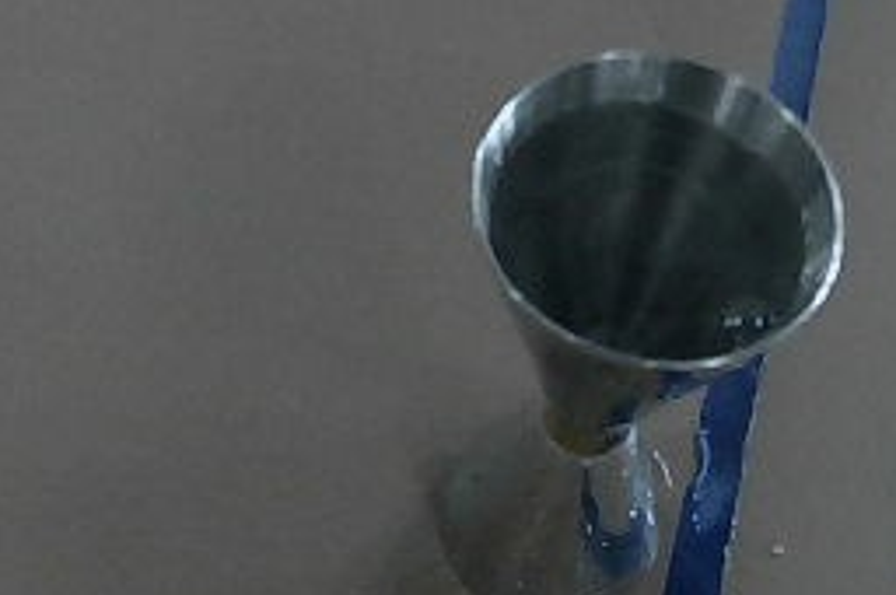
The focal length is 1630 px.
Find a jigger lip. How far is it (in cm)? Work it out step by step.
Pixel: (614, 78)
Endpoints: (474, 213), (841, 213)
Size in the image = 841 - 474 = 367 px
Physical size ≈ 4.8 cm
Distance from the camera = focal length * physical size / size in the image = 1630 * 4.8 / 367 = 21.3 cm
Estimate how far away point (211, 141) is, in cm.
33.5
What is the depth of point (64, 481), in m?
0.294
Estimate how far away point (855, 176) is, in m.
0.356
